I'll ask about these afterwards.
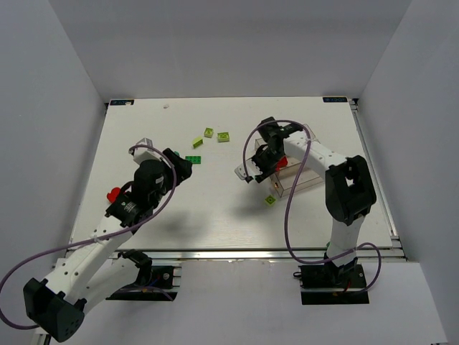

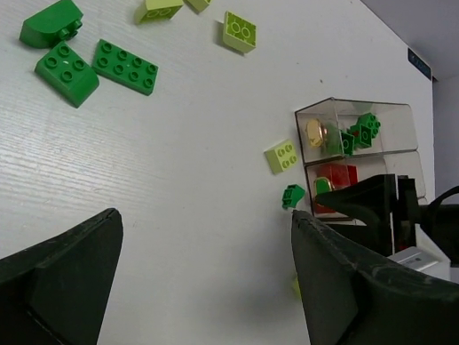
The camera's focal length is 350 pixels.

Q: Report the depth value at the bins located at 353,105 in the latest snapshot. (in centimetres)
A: Roughly 52.3 cm.
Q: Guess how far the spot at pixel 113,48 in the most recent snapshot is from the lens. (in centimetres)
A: Roughly 33.8 cm.
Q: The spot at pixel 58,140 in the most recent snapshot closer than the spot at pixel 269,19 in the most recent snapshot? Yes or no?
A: Yes.
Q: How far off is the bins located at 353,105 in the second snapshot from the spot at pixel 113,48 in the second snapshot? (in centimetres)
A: Roughly 35.1 cm.
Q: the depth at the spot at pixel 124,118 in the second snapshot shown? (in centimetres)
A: Roughly 34.7 cm.
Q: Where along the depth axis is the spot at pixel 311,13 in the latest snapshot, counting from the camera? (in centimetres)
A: Roughly 56.5 cm.
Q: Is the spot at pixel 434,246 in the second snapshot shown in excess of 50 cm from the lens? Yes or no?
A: No.
